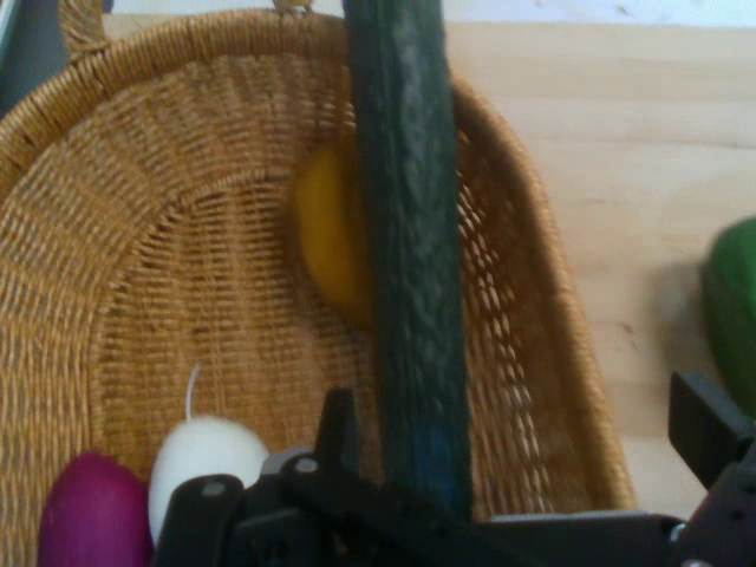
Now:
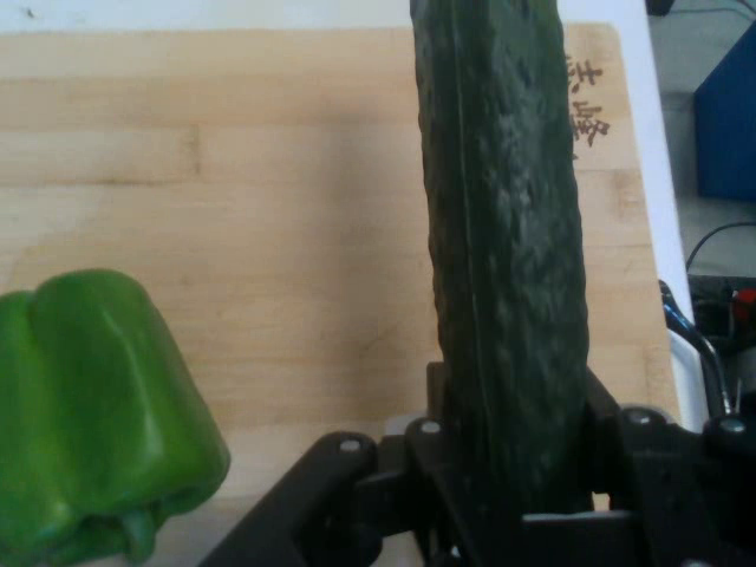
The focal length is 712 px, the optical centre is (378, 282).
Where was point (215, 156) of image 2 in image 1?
out of view
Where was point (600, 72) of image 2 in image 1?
out of view
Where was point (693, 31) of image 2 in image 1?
out of view
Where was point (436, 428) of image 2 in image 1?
on the gripper
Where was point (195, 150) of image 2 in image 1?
out of view
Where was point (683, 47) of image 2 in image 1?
out of view
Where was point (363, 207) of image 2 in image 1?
out of view
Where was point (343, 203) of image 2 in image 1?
out of view
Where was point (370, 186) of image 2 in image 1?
out of view
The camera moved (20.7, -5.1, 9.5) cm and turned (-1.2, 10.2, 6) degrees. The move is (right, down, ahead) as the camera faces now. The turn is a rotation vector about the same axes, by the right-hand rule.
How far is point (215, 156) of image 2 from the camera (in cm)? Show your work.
Match in image 1: out of view, so can't triangulate
Depth: about 28.2 cm
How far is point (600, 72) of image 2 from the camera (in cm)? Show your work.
Match in image 1: out of view, so can't triangulate
Depth: about 30.3 cm
